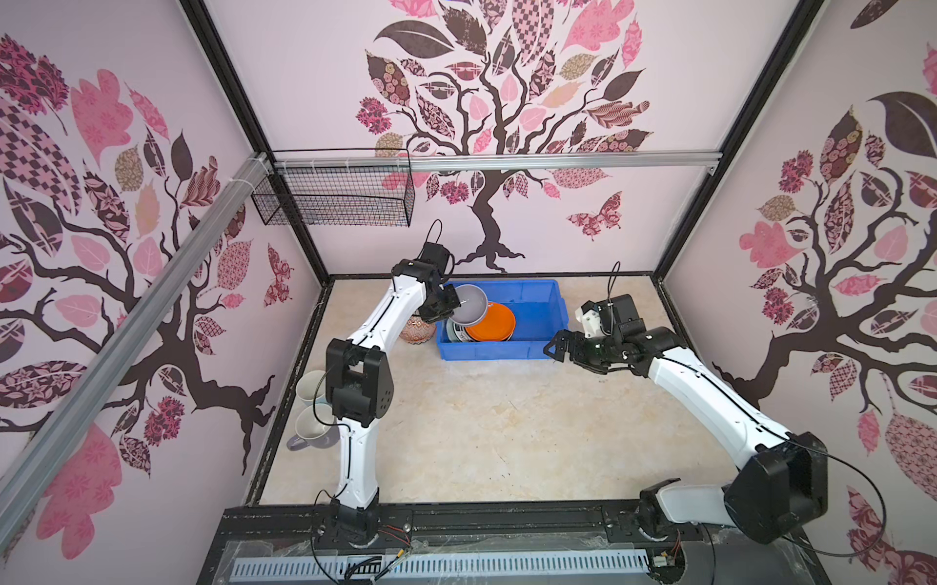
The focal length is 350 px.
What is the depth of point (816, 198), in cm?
70.2
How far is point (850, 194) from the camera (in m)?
0.641
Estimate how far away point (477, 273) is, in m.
1.247
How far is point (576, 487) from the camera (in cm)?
81.1
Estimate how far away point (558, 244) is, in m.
1.210
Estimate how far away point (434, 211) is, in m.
1.080
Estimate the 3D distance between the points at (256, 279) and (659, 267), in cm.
123.4
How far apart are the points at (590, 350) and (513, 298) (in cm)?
46.2
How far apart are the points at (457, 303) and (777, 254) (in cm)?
73.2
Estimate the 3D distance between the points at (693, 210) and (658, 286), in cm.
29.5
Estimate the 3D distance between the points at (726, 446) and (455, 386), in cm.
63.7
